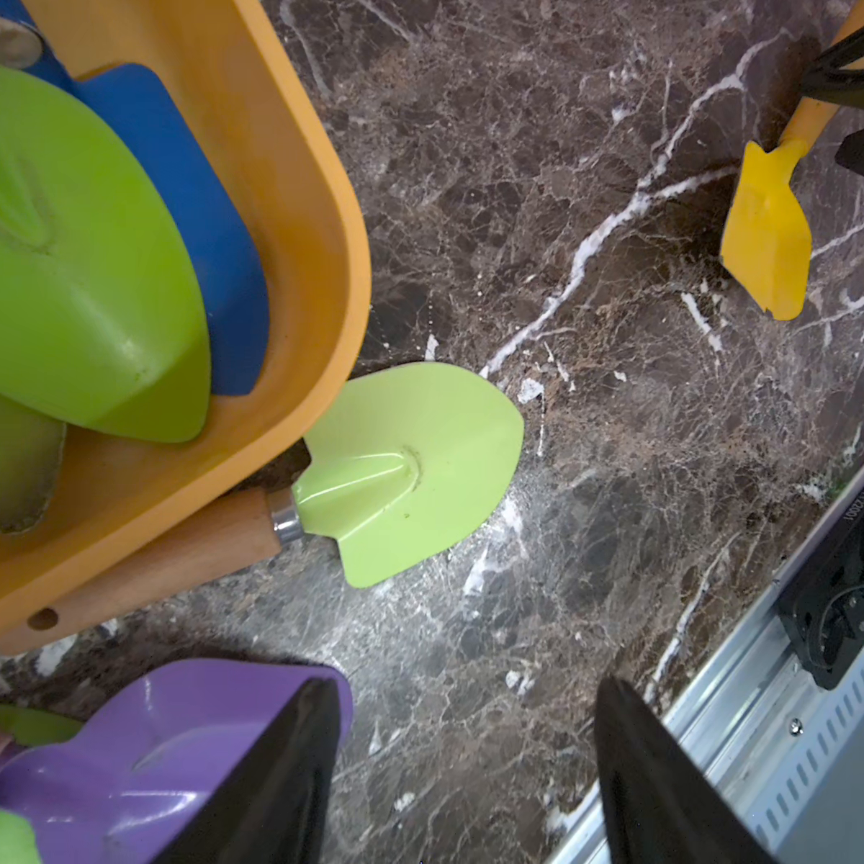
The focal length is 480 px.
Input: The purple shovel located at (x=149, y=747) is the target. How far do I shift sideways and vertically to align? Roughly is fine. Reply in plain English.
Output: Slide 9 cm to the left and 6 cm down.
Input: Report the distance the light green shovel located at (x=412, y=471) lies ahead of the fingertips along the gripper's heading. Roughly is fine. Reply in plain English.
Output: Estimated 10 cm.
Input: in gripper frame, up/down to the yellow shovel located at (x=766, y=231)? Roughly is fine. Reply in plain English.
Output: I'd say 6 cm up.
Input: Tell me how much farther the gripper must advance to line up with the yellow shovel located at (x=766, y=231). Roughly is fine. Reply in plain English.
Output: Close to 22 cm.
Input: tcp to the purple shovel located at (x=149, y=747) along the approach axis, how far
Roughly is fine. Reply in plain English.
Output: Roughly 3 cm ahead of the tips.
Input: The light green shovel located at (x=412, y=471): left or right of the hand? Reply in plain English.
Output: I'm going with left.
